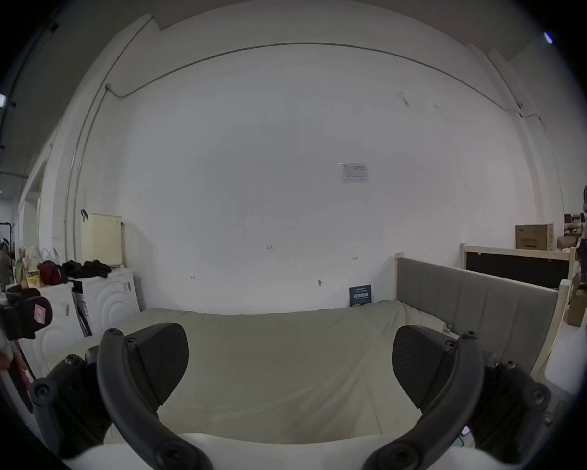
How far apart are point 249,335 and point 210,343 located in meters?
0.225

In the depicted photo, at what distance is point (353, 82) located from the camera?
1.334m

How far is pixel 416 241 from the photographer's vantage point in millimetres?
1303

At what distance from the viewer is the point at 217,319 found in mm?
1100

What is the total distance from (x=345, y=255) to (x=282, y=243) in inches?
18.27

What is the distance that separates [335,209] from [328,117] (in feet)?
2.623

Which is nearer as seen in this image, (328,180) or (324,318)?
(324,318)

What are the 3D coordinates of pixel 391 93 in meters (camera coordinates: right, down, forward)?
(0.988, -1.417, 1.322)

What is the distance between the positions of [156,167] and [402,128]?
2.287 m

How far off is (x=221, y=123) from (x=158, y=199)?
2.802 ft

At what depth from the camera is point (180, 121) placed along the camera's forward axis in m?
1.327

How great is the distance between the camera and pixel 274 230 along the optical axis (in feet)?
4.308

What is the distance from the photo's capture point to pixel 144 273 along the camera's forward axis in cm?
130.2

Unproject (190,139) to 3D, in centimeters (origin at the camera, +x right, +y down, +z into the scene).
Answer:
(-91.2, -85.7, 132.5)

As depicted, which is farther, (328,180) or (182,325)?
(328,180)

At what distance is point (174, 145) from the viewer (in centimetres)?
132.4

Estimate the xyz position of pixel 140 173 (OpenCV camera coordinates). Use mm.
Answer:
(-1484, -606, 1318)

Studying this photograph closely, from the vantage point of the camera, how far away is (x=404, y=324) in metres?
0.785

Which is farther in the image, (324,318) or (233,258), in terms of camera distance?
(233,258)

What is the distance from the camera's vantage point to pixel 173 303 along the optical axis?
1291 mm

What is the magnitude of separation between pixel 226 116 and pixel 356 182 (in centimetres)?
123.6
